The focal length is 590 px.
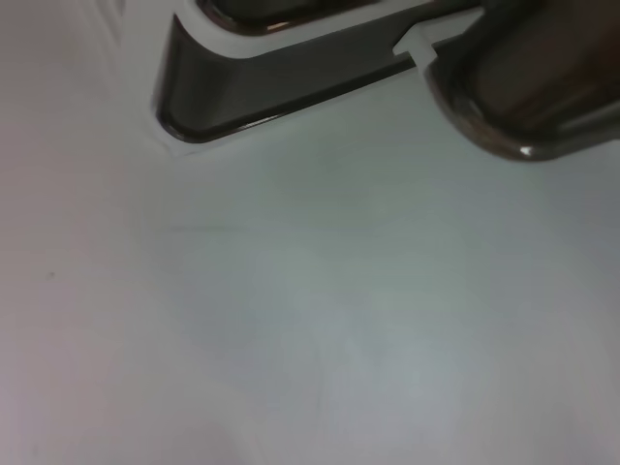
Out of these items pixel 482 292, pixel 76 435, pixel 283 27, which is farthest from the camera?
pixel 482 292

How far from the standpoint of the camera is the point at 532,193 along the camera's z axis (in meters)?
0.33

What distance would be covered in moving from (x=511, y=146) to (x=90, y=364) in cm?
22.2

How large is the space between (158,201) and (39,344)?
3.13 inches

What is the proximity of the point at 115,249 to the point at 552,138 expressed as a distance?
216mm

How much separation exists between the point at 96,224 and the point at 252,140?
0.08m

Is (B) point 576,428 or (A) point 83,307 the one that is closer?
(A) point 83,307

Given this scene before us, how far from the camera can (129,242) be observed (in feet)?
0.88

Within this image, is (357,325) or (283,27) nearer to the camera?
(283,27)

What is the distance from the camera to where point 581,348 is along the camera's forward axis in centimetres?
33.0

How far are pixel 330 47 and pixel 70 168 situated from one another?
127mm

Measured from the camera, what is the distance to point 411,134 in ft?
1.01

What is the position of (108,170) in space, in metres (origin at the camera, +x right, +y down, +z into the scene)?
(-0.090, -0.031, 0.268)

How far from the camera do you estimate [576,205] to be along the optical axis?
1.099ft

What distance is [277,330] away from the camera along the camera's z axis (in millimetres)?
281

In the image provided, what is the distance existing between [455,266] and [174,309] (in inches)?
5.61

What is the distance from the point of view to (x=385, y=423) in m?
0.29

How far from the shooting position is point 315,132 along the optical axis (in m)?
0.29

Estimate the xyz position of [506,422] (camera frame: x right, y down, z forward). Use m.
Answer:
(0.101, 0.094, 0.306)

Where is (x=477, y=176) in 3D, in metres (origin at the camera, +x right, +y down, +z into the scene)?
(0.089, -0.033, 0.315)

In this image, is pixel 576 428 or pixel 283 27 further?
pixel 576 428

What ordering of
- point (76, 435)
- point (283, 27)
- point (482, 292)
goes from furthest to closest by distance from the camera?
point (482, 292)
point (76, 435)
point (283, 27)

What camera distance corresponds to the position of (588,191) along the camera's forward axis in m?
0.34
